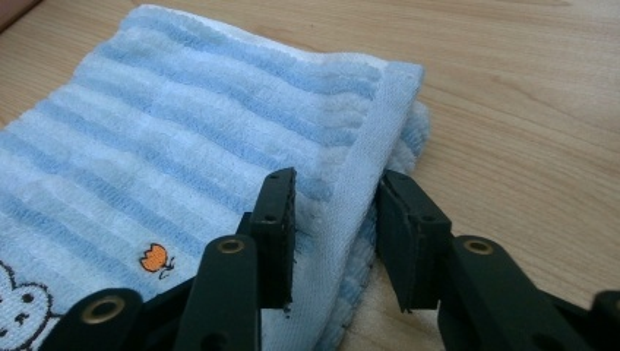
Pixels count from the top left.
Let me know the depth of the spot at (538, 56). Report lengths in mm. Roughly 137 millimetres.
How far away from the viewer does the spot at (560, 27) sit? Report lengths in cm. 14.4 centimetres, roughly.
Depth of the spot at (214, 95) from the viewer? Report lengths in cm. Around 12.5 centimetres.
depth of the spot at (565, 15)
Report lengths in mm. The spot at (565, 15) sits about 147 millimetres away.
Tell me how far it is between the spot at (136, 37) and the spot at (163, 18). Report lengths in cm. It comes to 1.4 centimetres.
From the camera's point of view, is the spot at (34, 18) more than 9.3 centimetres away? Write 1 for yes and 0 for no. 1
